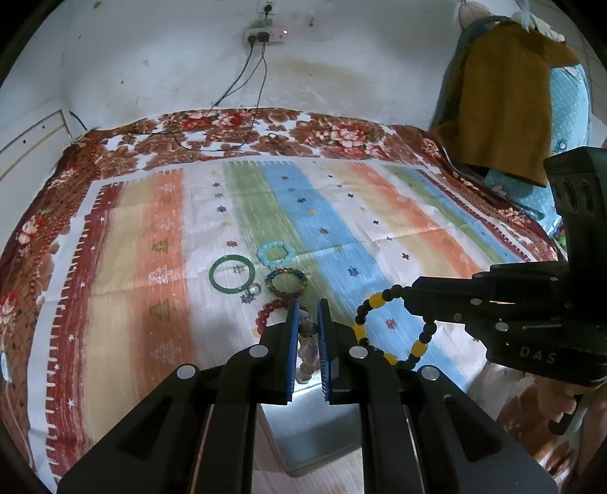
Work out how far the floral bedspread near (x=341, y=132) is from the camera's viewpoint. -> Roughly 95.2 cm from the viewpoint.
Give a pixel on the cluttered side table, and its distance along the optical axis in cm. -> The camera can't see the cluttered side table from here.
Depth of the spot at pixel (x=173, y=239) from the viewer? -> Approximately 38.2 cm.
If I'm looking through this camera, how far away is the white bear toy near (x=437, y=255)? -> This photo doesn't show any white bear toy.
Which has the larger distance to the camera, the spot at pixel (x=362, y=123) or the spot at pixel (x=426, y=184)? -> The spot at pixel (x=362, y=123) is farther.
